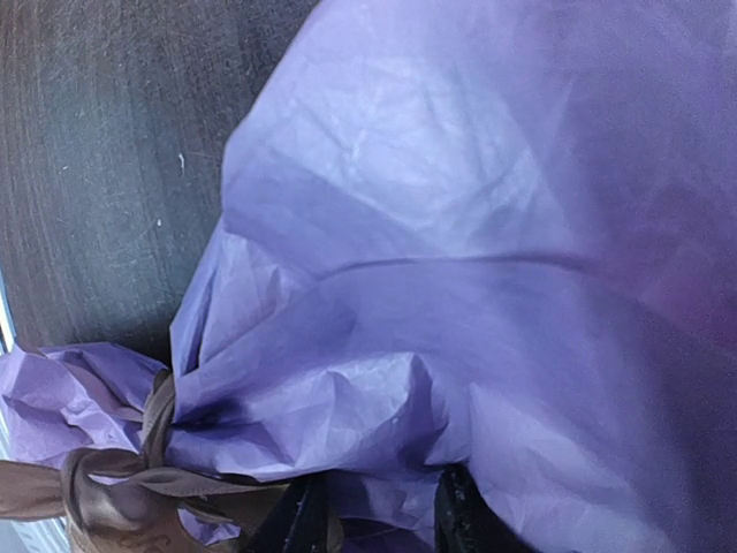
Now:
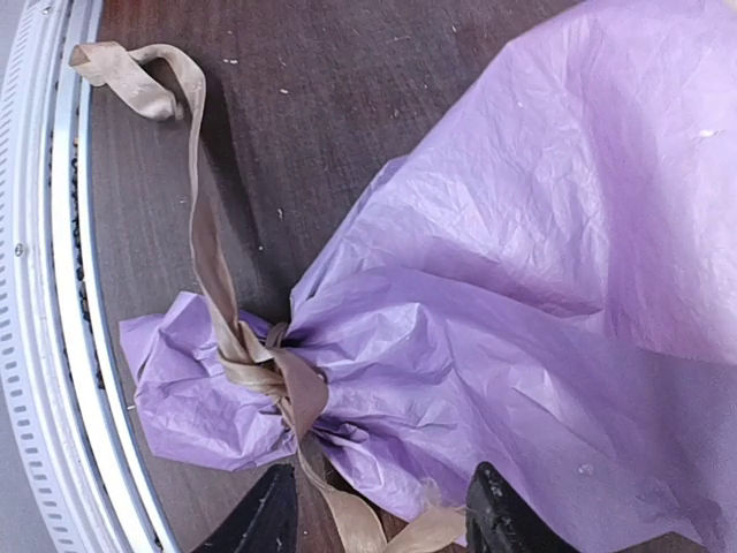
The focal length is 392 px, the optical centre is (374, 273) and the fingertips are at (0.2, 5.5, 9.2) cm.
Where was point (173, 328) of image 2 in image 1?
[20, 391]
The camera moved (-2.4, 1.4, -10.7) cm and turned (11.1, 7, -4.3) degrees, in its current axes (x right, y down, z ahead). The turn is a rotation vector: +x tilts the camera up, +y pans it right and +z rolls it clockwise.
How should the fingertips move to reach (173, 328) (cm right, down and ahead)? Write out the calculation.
Same point in image 1: (20, 391)
Lens distortion: too large to triangulate
Depth ≈ 17.0 cm
Right of the camera ≈ -9.7 cm
Down from the camera ≈ 2.6 cm
From the fingertips = (right, down, depth) - fingertips = (-9.7, 2.6, 17.0) - (0.2, 5.5, 9.2) = (-9.9, -2.9, 7.8) cm
Between the fingers? no
